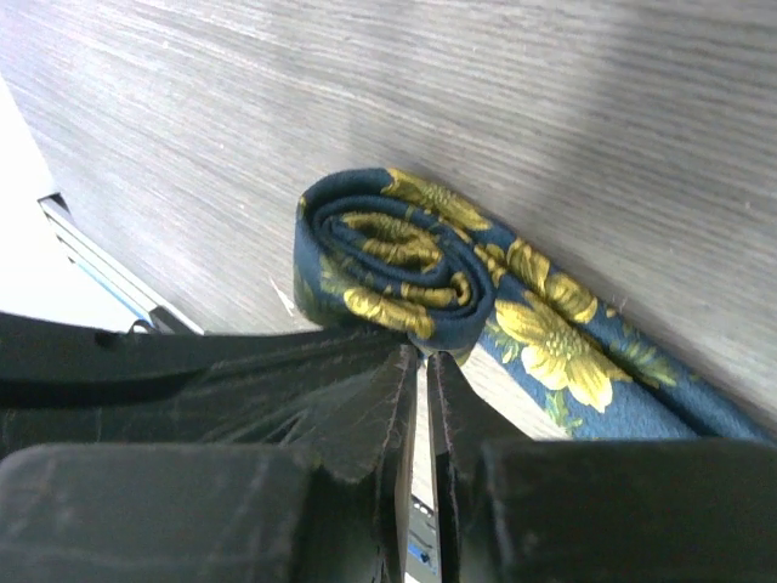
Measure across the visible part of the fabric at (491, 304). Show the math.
Real size ≈ 12.8 cm
Endpoints: (297, 218), (750, 419)
Size in pixels = √((750 - 297)² + (419 - 218)²) = 496 px
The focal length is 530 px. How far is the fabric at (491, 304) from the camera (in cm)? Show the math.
Distance from the camera = focal length · real size / size in pixels = 530 · 12.8 / 496 = 13.7 cm
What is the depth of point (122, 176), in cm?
33.4
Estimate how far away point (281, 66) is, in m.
0.18
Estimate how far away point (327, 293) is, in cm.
14.1
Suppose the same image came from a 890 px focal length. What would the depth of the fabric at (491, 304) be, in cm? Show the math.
Distance from the camera = focal length · real size / size in pixels = 890 · 12.8 / 496 = 23.0 cm
